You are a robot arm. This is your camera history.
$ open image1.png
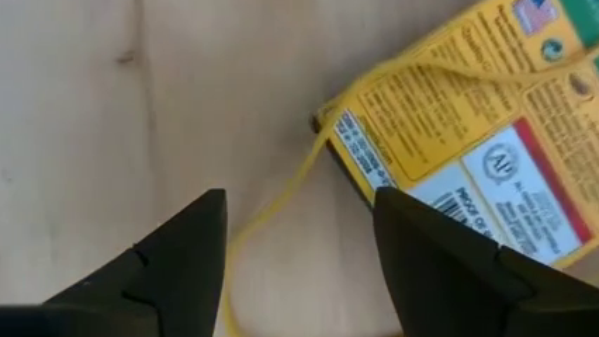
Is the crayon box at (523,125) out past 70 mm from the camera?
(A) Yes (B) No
A

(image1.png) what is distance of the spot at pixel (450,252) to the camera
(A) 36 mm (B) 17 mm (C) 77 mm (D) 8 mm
C

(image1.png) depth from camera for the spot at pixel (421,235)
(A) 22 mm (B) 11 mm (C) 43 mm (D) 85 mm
D

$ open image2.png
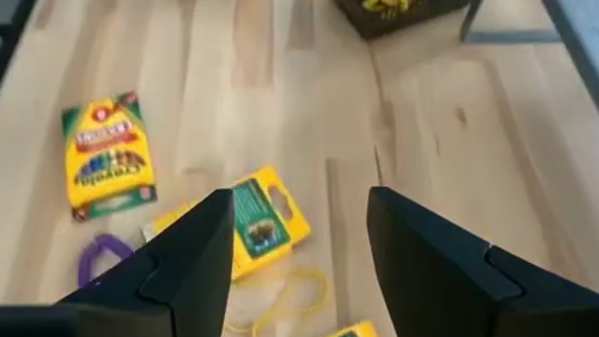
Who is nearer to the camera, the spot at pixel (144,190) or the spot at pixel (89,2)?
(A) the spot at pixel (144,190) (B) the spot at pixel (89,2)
A

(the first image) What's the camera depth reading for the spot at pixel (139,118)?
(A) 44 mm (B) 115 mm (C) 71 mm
B

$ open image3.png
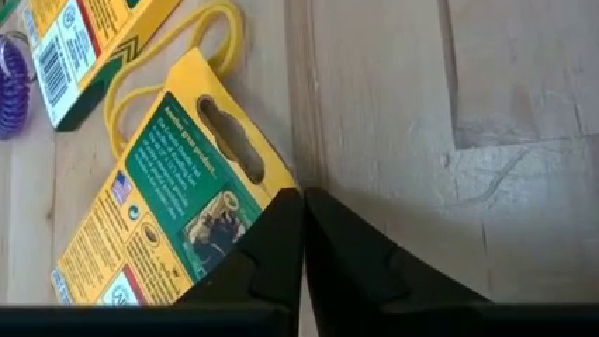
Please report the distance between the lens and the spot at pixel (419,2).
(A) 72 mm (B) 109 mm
B

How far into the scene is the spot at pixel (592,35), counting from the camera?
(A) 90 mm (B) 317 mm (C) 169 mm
A

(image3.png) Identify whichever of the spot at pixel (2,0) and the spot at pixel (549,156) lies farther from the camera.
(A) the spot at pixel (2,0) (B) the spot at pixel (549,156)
A

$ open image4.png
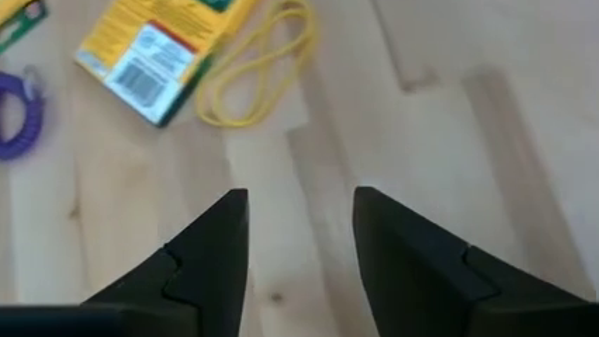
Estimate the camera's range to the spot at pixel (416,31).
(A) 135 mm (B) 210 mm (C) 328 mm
B

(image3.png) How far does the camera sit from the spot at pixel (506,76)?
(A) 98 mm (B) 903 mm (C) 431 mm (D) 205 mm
A

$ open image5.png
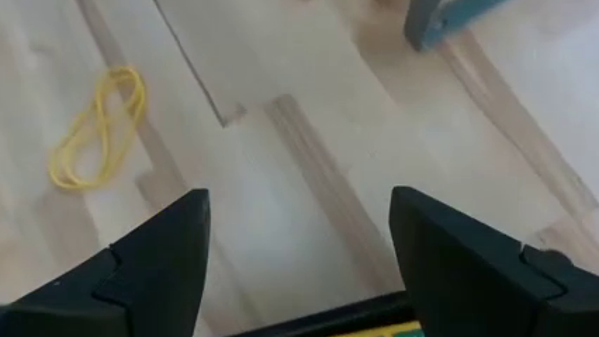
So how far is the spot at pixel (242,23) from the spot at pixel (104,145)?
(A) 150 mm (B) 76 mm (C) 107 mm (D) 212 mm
C

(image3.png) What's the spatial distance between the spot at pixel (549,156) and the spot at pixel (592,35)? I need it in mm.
24 mm

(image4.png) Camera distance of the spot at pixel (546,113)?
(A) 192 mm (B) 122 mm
A

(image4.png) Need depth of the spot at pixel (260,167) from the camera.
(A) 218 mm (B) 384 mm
A

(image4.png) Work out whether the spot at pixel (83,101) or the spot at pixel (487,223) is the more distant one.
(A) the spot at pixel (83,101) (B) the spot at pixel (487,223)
A

